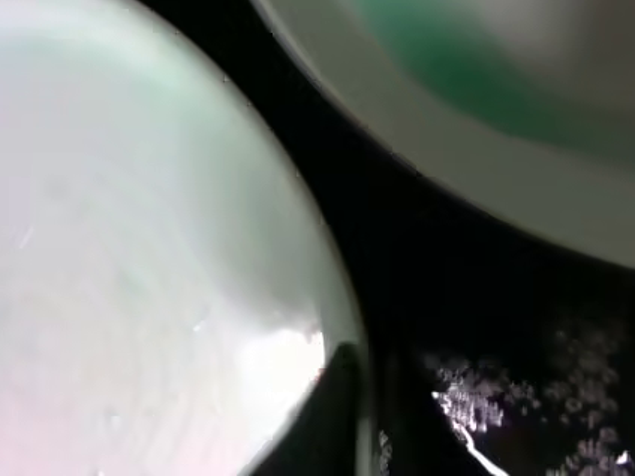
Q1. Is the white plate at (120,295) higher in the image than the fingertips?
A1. Yes.

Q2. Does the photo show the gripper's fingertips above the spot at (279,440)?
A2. Yes.

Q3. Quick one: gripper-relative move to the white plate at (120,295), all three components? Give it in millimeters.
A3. Should be 59 mm to the left, 2 mm up and 26 mm forward.

